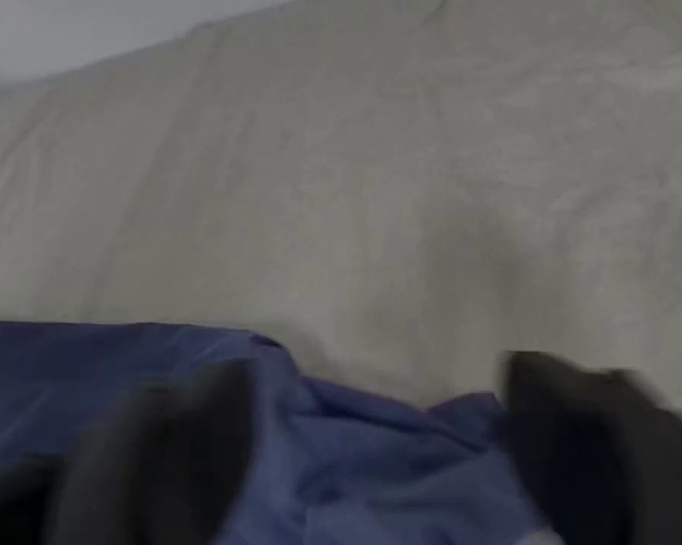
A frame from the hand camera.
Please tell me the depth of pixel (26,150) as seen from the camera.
I'd estimate 55.1cm.

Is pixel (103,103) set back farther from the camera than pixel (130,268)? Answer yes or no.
yes

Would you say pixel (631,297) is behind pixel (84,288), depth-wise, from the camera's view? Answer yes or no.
no

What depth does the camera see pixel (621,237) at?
Depth: 24.2cm.

